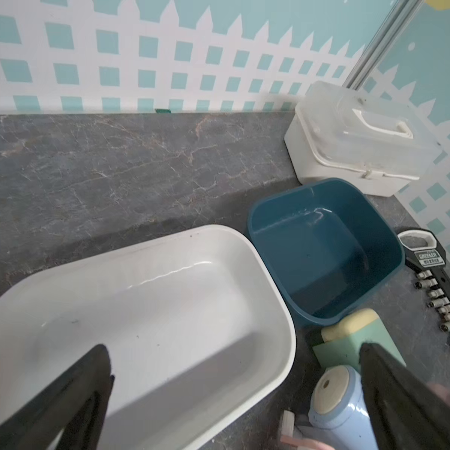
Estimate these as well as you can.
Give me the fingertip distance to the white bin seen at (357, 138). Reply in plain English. The gap from the gripper tips to the white bin seen at (357, 138) is around 412 millimeters.
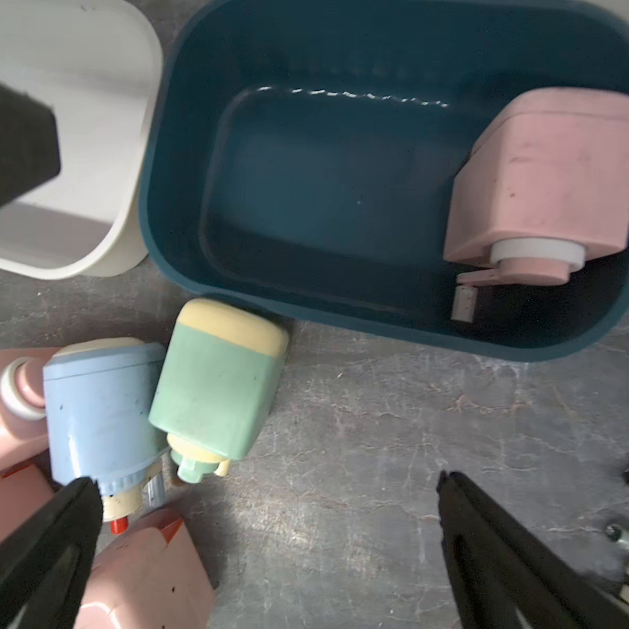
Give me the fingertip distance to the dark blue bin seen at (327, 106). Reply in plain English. The gap from the gripper tips to the dark blue bin seen at (327, 106) is around 239 millimeters.
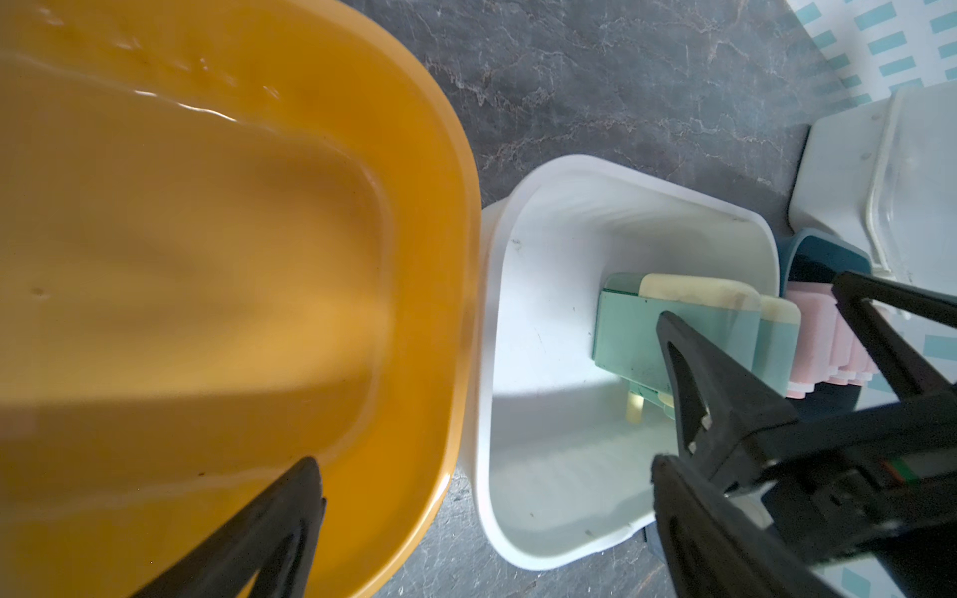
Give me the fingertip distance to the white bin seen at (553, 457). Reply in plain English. The gap from the gripper tips to the white bin seen at (553, 457) is around 131 millimeters.
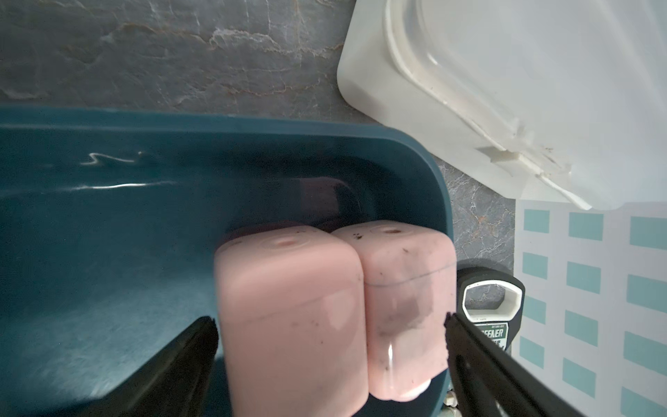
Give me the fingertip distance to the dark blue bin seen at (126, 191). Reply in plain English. The gap from the gripper tips to the dark blue bin seen at (126, 191) is around 118 millimeters.
